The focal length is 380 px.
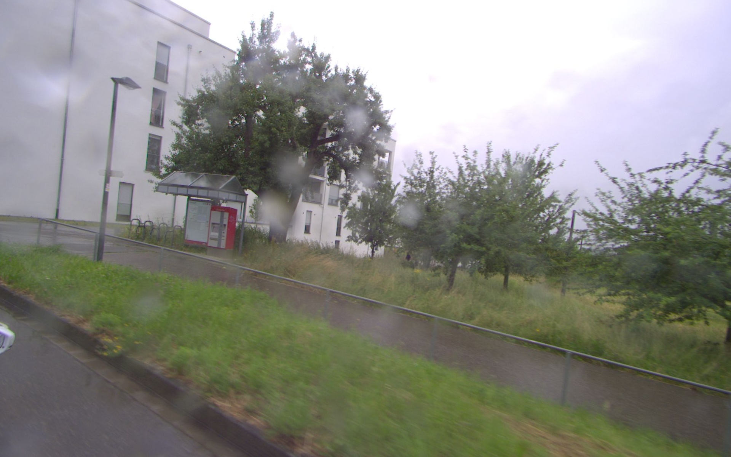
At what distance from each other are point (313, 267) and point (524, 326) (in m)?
6.72

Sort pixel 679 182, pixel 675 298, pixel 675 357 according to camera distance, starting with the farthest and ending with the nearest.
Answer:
pixel 679 182
pixel 675 298
pixel 675 357

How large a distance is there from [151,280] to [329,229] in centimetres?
3758

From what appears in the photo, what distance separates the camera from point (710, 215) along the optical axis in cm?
1010

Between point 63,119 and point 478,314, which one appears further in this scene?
point 63,119

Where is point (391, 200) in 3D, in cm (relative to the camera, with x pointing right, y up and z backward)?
(163, 249, -2508)

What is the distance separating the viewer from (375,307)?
10588 millimetres

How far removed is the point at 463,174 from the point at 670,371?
867cm

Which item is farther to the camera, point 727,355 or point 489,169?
point 489,169

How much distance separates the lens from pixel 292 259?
13.1 m

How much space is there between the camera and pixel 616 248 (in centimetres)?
1315

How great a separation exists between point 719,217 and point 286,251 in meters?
13.4

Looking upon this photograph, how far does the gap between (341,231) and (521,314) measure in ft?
112

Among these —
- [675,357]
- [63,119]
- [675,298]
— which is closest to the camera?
[675,357]

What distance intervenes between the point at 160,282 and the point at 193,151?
34.3 ft

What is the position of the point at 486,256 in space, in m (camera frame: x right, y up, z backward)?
(4.28, -0.60, -13.52)

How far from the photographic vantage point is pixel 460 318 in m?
10.3

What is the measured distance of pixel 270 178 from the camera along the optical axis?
14.7 m

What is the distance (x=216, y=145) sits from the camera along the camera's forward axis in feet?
46.4

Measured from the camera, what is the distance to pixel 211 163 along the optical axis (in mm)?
14766

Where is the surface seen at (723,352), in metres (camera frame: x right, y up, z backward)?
(9.73, -2.99, -10.24)

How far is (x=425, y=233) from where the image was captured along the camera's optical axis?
14820 mm

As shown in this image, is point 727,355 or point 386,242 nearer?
point 727,355
